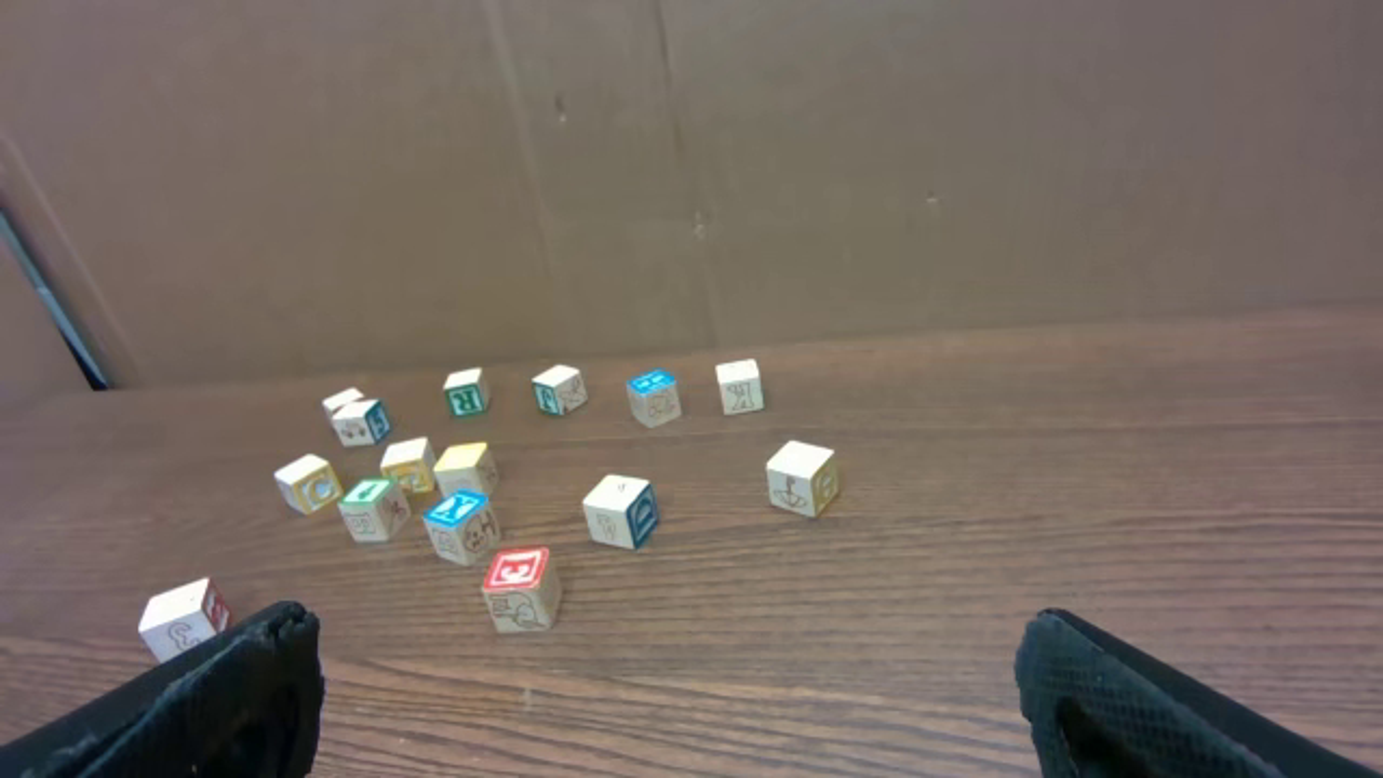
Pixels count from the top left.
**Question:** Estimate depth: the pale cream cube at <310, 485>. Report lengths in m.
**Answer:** Somewhere near 0.505 meters.

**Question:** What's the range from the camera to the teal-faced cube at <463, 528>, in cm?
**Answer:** I'd say 41.2 centimeters.

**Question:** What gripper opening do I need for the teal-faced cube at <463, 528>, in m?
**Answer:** It's about 0.038 meters across.

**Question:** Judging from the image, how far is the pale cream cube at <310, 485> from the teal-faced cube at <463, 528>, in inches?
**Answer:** approx 6.7 inches

